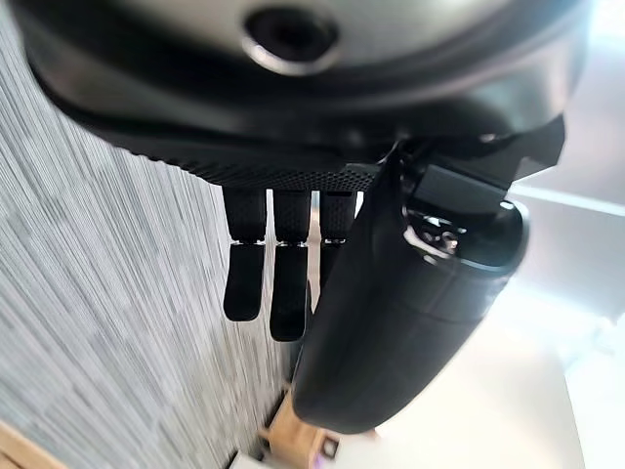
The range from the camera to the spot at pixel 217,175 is 9.4 cm.
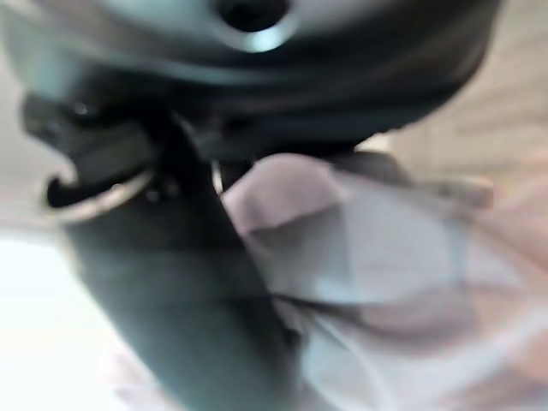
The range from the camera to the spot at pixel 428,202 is 8.5 cm.
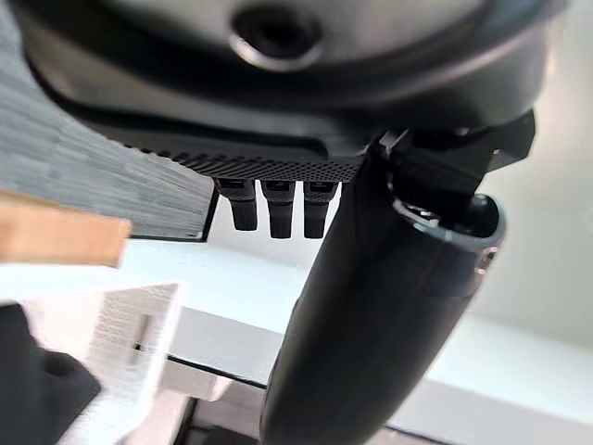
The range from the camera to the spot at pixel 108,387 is 49.2 cm.
